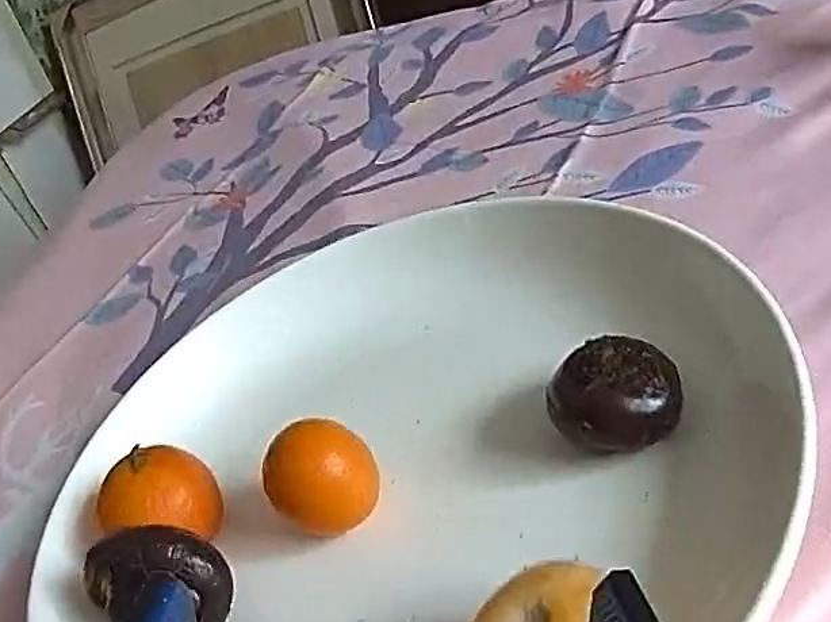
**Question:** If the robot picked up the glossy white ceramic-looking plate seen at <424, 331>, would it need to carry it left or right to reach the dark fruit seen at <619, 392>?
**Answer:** right

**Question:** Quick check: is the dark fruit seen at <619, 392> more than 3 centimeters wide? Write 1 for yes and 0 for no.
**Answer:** 1

